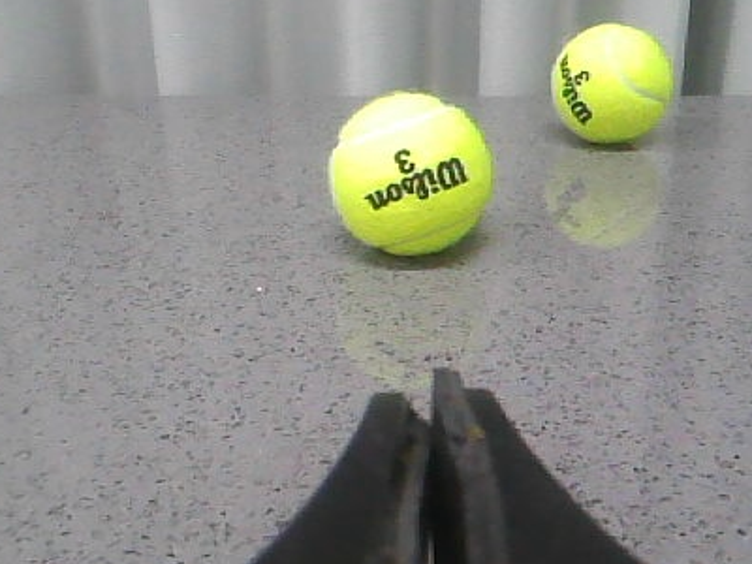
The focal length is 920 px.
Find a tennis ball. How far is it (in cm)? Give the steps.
Position in the image: (410, 172)
Opposite edges: (329, 173), (493, 173)
Size in pixels = 493 - 329 = 164 px
True size: about 6.4 cm
Depth = focal length * true size / size in pixels = 920 * 6.4 / 164 = 35.9 cm
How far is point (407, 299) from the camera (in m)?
0.35
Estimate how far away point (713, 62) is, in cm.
65.5
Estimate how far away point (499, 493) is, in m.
0.09
